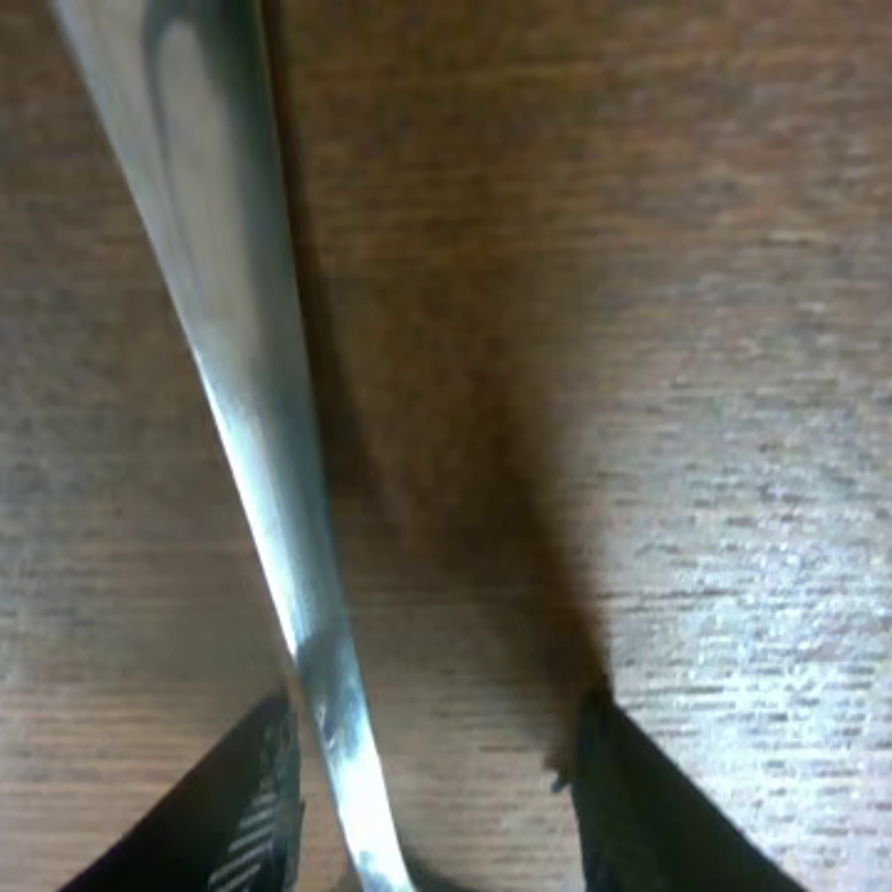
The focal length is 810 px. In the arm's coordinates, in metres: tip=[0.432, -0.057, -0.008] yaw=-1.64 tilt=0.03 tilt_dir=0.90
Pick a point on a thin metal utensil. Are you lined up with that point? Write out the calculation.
Thin metal utensil: pixel (172, 58)
Where the gripper would land: (430, 731)
Offset right in the image ~ -0.021 m
Offset up in the image ~ 0.072 m
Image right, in the arm's axes = (cos(yaw), sin(yaw)) = (cos(-1.64), sin(-1.64)) = (-0.069, -0.998)
Image up, in the arm's axes = (-sin(yaw), cos(yaw)) = (0.998, -0.069)
Move = offset right * image right + offset up * image up = -0.021 * (-0.069, -0.998) + 0.072 * (0.998, -0.069) = (0.073, 0.016) m
Target = tip + move = (0.432, -0.057) + (0.073, 0.016) = (0.505, -0.041) m
Length of the move = sqrt(0.073**2 + 0.016**2) = 0.075 m
Lined up (within 0.02 m)? 0.075 >= 0.02, so no
